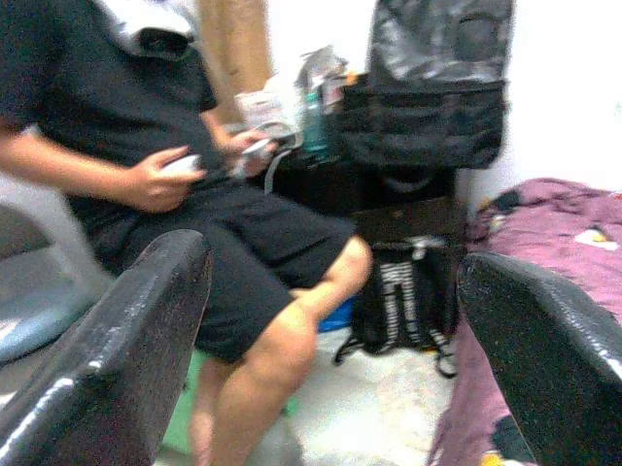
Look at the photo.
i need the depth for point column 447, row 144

Approx. 1.021m

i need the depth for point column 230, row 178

Approx. 0.913m

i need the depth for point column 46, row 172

Approx. 0.665m

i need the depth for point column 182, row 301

Approx. 0.080m

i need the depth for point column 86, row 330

Approx. 0.061m

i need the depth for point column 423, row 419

Approx. 1.066m

